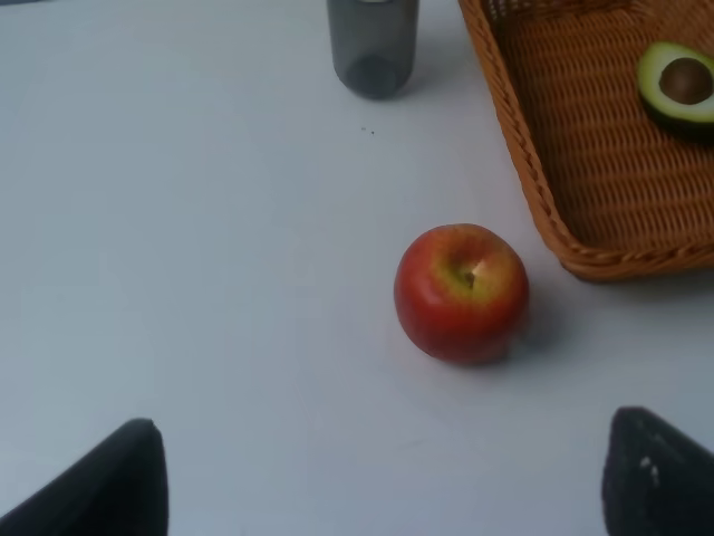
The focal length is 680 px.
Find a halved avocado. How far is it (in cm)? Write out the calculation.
Position in the image: (677, 88)
Edge pixels: (675, 44), (675, 135)
Span in the image = 135 − 44 = 91 px
True span ≈ 6.8 cm
Depth = focal length × true span / span in the image = 680 × 6.8 / 91 = 50.8 cm
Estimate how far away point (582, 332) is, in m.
0.442
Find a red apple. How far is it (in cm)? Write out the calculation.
Position in the image: (461, 290)
Edge pixels: (461, 223), (461, 364)
Span in the image = 364 − 223 = 141 px
True span ≈ 8.4 cm
Depth = focal length × true span / span in the image = 680 × 8.4 / 141 = 40.5 cm
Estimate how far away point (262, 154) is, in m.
0.513
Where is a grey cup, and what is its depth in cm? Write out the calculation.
Position in the image: (372, 42)
Edge pixels: (331, 50), (415, 50)
Span in the image = 415 − 331 = 84 px
True span ≈ 6.3 cm
Depth = focal length × true span / span in the image = 680 × 6.3 / 84 = 51.0 cm
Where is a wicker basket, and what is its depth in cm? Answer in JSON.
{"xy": [563, 168], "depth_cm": 48.5}
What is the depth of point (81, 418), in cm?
41.4
